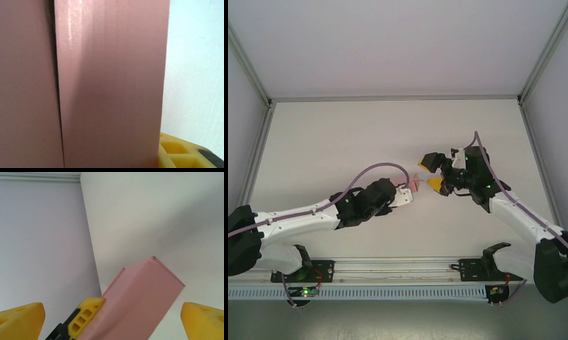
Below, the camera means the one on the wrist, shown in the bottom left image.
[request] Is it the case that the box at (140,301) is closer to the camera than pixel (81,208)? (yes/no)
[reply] Yes
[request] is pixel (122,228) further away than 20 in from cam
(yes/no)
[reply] No
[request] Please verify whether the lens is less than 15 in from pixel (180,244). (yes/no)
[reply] Yes
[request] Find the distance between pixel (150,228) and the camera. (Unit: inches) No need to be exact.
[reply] About 11 in
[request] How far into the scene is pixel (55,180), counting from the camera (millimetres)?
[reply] About 742 mm
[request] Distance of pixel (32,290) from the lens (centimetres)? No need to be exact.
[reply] About 69 cm
